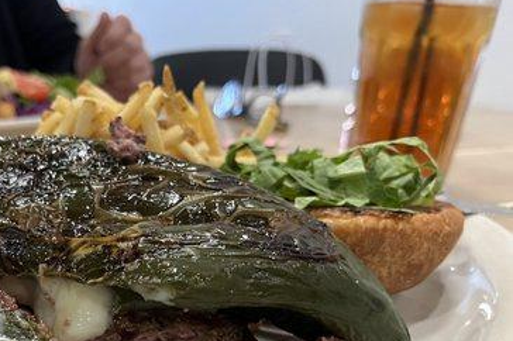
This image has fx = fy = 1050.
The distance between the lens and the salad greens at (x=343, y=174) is 308 millimetres.
